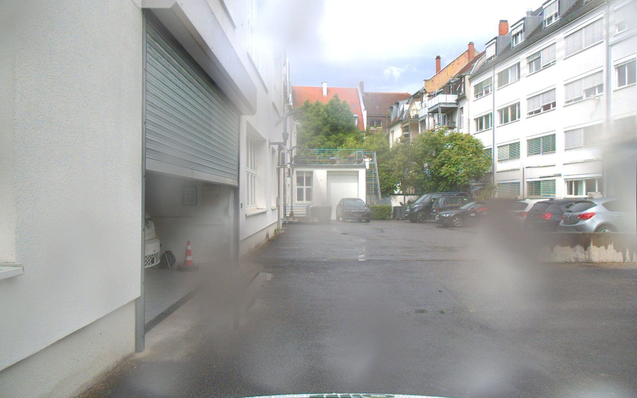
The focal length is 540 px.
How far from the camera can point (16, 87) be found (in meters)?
3.05

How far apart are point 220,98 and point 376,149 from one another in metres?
43.6

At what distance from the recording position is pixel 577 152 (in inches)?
1386

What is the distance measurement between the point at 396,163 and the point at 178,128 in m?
41.6

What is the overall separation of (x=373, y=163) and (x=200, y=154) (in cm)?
4212

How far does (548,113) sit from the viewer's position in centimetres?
3851

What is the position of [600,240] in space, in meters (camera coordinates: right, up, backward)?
(6.17, -0.96, -11.97)

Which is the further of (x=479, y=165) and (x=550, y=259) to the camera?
(x=479, y=165)

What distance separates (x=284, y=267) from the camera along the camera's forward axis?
11.6m

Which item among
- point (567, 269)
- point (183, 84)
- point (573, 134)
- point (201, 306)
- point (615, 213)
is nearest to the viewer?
point (183, 84)

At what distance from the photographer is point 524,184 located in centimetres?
4200

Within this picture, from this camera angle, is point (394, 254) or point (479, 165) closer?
point (394, 254)

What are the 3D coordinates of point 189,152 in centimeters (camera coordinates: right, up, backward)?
(-177, 55, -710)

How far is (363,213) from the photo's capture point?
34.1m

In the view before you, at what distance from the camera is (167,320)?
21.6 feet

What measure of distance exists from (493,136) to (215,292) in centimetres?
4309

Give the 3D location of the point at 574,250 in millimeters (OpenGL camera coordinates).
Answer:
(5609, -1161, -11963)

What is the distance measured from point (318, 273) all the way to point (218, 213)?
2.48 m

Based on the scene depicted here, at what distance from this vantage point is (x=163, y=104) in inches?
230

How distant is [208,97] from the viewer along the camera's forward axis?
8.26 metres

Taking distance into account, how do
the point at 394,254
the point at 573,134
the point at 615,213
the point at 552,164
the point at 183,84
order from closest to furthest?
1. the point at 183,84
2. the point at 394,254
3. the point at 615,213
4. the point at 573,134
5. the point at 552,164

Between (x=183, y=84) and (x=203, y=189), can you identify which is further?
(x=203, y=189)

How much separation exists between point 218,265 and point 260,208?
5.99 metres
